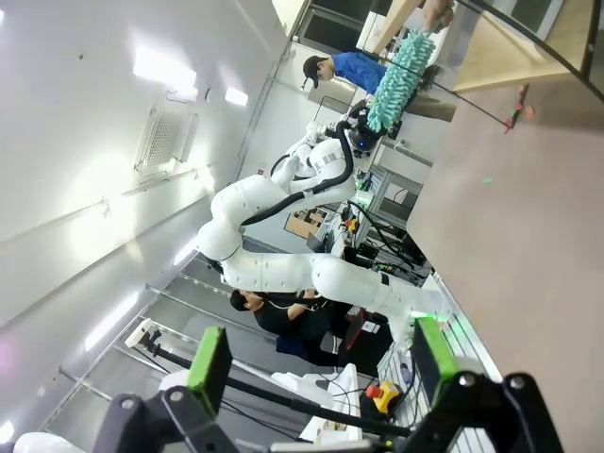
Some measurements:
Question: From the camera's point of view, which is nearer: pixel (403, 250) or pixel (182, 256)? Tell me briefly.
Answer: Checking pixel (403, 250) against pixel (182, 256), the one with less depth is pixel (403, 250).

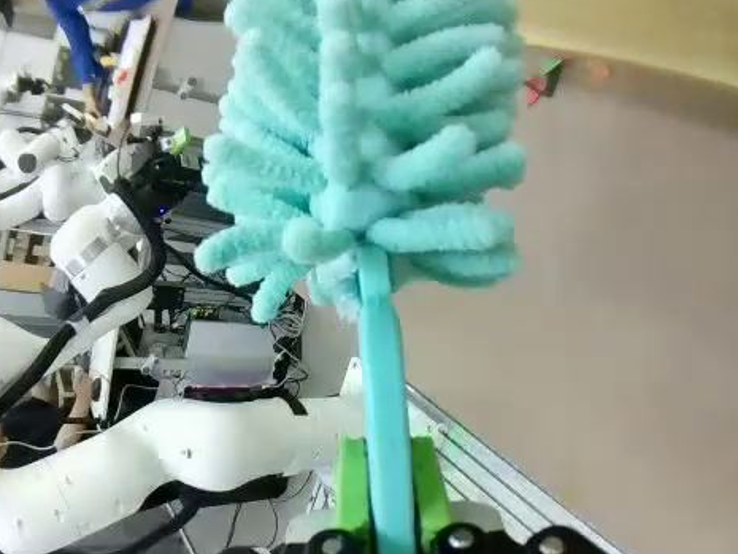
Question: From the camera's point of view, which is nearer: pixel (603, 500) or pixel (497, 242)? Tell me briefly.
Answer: Checking pixel (603, 500) against pixel (497, 242), the one with less depth is pixel (497, 242).

